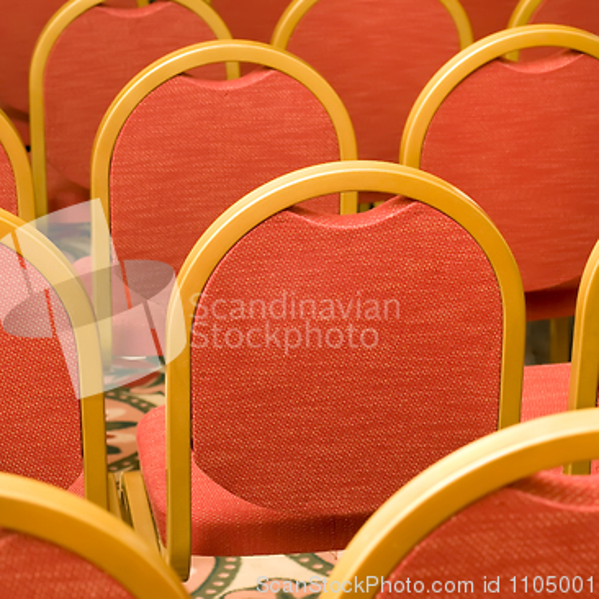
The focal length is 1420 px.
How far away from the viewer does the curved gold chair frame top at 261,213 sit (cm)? 166.1 centimetres
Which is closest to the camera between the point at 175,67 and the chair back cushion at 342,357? the chair back cushion at 342,357
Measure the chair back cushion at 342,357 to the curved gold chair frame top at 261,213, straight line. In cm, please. 21.2 centimetres
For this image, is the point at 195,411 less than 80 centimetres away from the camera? no
